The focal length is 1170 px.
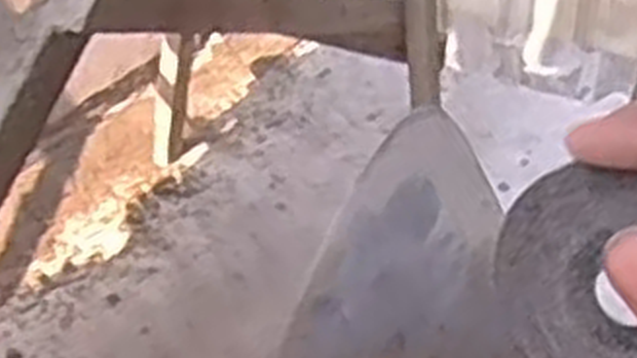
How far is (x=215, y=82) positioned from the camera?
228.4 centimetres

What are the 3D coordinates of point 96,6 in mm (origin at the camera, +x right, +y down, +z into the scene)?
(-183, -143, 970)

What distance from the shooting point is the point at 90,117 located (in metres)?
2.098

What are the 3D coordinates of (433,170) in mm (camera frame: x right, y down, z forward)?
(30, -2, 307)

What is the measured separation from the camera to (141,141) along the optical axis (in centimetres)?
209.4

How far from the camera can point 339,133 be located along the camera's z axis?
7.034 feet

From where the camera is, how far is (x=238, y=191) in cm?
198.6

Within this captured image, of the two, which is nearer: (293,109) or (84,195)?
(84,195)

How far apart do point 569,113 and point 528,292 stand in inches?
79.23

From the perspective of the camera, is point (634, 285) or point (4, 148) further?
point (4, 148)

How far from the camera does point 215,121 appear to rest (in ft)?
7.149

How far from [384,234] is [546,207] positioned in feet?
0.150

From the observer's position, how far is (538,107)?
7.467 ft

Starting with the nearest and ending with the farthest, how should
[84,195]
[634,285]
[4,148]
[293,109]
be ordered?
1. [634,285]
2. [4,148]
3. [84,195]
4. [293,109]

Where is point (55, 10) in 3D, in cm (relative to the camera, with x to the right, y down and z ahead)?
(-21.9, -14.1, 98.3)

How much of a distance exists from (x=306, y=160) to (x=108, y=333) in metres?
0.526

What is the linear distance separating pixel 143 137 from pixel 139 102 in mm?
80

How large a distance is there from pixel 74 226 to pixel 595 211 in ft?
5.571

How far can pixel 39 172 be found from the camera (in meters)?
2.028

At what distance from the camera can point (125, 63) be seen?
6.959 feet

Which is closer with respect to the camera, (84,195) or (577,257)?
(577,257)

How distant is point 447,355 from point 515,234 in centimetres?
3.9

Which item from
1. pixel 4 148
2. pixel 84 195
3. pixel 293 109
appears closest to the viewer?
pixel 4 148
